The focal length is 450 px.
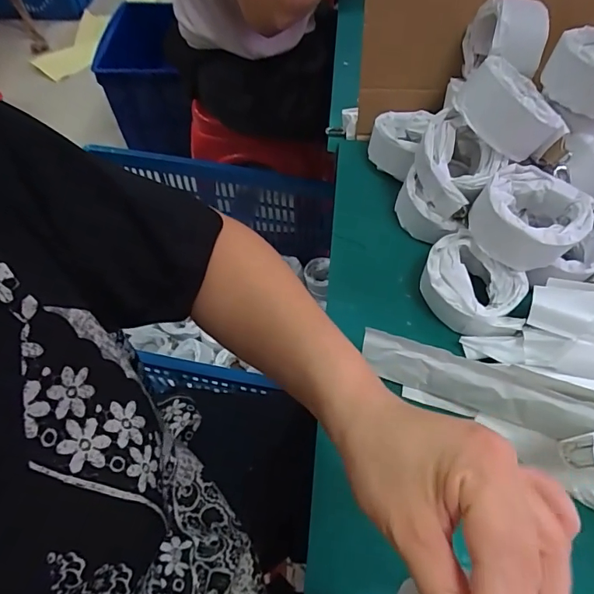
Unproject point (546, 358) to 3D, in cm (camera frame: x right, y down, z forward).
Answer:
(22.1, 5.3, 38.9)

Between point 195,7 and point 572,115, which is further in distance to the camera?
point 195,7

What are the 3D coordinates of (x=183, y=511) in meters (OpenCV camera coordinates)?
(-0.098, 0.185, 0.429)

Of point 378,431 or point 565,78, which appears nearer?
point 378,431

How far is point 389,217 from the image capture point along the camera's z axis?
0.546 meters

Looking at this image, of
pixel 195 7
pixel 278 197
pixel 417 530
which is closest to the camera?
pixel 417 530

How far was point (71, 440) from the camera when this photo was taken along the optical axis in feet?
0.772

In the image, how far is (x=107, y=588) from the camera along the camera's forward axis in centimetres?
23.9

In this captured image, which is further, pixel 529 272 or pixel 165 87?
pixel 165 87

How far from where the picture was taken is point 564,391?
341 mm

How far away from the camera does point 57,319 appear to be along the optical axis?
21.9cm

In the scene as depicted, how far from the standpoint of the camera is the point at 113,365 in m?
0.254

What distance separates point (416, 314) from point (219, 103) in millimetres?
760

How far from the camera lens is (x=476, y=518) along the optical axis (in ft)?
0.584

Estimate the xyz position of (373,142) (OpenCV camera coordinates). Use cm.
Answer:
(9.7, -19.6, 54.9)

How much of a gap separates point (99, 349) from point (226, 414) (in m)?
0.341

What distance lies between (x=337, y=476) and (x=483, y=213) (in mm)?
278

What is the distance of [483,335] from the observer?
422 millimetres

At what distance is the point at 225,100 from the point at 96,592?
94.1 centimetres

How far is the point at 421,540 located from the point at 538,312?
0.263 meters

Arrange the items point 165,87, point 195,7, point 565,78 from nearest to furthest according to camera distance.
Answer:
point 565,78
point 195,7
point 165,87

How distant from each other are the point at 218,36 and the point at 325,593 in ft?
2.951

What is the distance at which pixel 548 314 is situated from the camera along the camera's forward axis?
1.240ft
